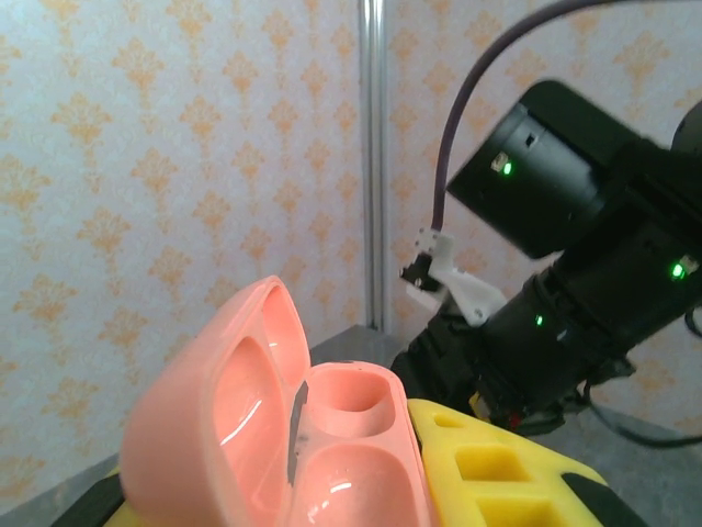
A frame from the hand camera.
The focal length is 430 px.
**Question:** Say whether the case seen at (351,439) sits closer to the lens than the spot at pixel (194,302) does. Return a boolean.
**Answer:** True

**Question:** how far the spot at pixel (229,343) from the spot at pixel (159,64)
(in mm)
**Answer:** 553 millimetres

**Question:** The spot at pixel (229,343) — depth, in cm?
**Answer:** 6.4 centimetres

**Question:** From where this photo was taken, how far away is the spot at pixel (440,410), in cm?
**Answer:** 8.2 centimetres

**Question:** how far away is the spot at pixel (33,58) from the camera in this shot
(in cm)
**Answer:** 42.2 centimetres

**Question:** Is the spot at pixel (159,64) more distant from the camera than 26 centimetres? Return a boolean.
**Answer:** True

